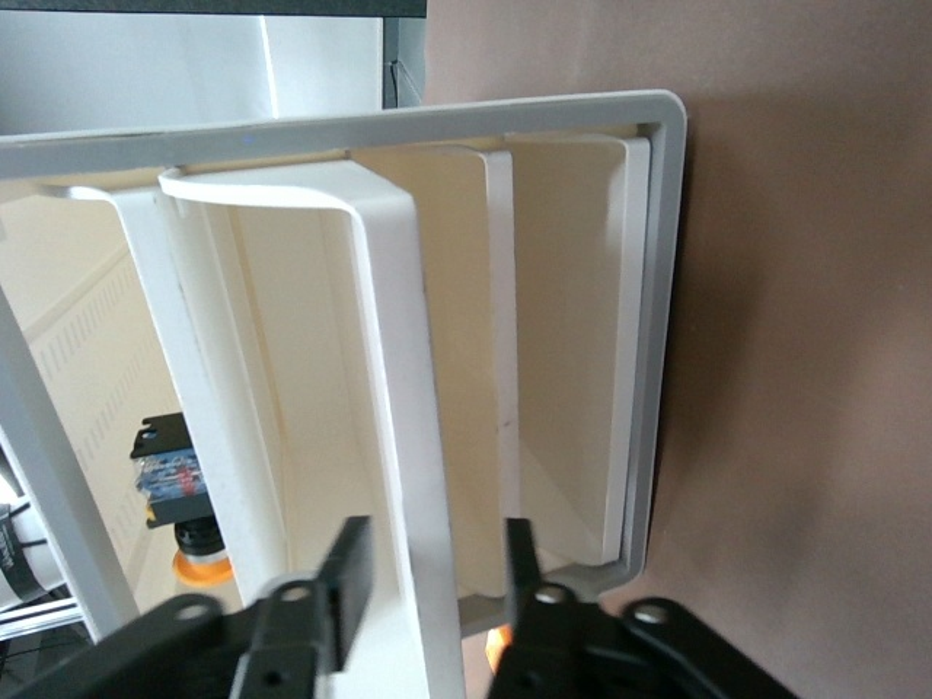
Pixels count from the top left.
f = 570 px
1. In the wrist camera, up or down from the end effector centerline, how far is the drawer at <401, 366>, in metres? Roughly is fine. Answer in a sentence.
The up/down move of the end effector in its own frame that lines it up with the drawer at <401, 366> is 0.06 m up.
